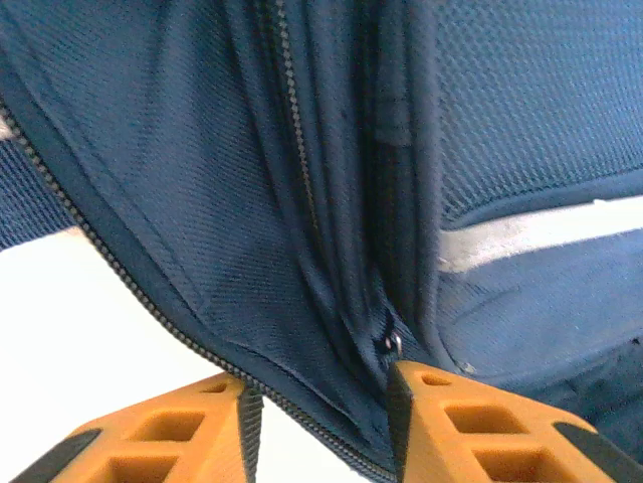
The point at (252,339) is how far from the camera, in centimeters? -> Close to 9.1 centimeters.
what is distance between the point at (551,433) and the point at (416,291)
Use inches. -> ~1.5 inches
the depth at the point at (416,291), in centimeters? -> 9.0 centimeters.
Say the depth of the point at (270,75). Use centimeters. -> 8.1 centimeters from the camera.
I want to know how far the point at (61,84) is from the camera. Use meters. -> It's 0.071 meters away.
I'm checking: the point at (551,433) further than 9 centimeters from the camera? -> no
